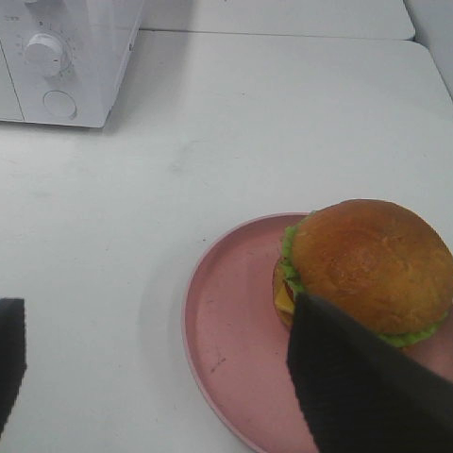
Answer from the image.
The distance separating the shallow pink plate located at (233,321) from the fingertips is 27.9 centimeters.
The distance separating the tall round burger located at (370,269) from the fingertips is 23.1 centimeters.
